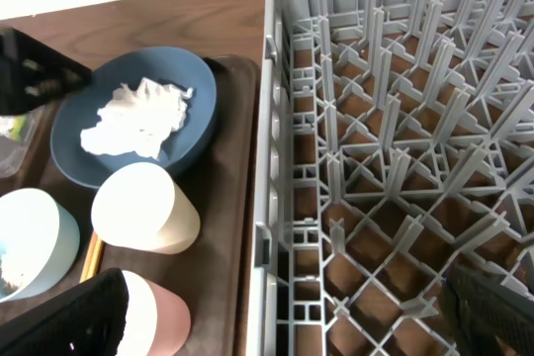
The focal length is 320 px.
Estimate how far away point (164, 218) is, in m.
0.26
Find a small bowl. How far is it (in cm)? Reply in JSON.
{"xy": [23, 222], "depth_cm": 36.2}
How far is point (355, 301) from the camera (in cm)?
28.5
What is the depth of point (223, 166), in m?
0.37
